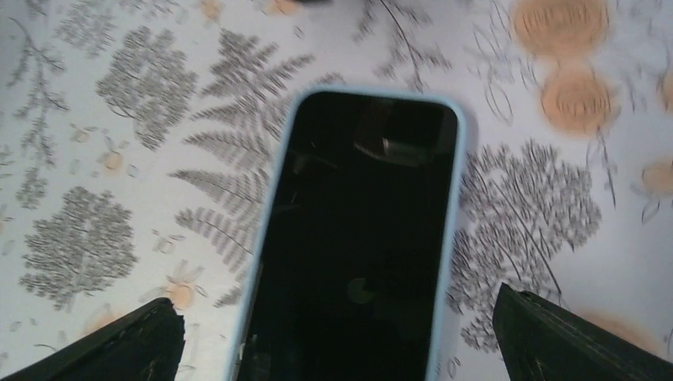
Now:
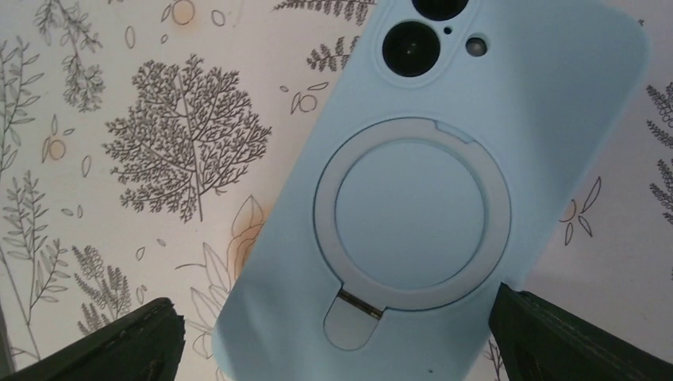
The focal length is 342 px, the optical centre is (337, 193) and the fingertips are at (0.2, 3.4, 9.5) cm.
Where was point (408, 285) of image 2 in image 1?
out of view
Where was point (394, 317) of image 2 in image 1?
out of view
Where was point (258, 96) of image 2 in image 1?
[139, 232]
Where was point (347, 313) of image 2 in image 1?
out of view
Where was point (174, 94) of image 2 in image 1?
[87, 214]
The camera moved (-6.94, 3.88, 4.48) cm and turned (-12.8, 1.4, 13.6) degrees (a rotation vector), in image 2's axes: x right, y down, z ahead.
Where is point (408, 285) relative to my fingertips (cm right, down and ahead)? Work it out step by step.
In image 1: out of view, so can't triangulate
Estimated depth ~ 10.0 cm
Right of the camera = (x - centre x) * depth / focal length = (408 - 337) * 10.0 / 342 = 2.1 cm
Down from the camera = (y - centre y) * depth / focal length = (285 - 193) * 10.0 / 342 = 2.7 cm
Offset = (right, down, depth) - fingertips = (2.1, 2.7, 10.0) - (0.2, 3.4, 9.5) = (1.9, -0.7, 0.5) cm
Between the fingers? maybe
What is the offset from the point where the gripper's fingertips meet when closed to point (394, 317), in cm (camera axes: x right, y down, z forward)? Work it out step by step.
In image 1: out of view, so can't triangulate
Estimated depth ~ 10.1 cm
Right of the camera = (x - centre x) * depth / focal length = (394 - 337) * 10.1 / 342 = 1.7 cm
Down from the camera = (y - centre y) * depth / focal length = (317 - 193) * 10.1 / 342 = 3.7 cm
Offset = (right, down, depth) - fingertips = (1.7, 3.7, 10.1) - (0.2, 3.4, 9.5) = (1.5, 0.3, 0.6) cm
Between the fingers? yes
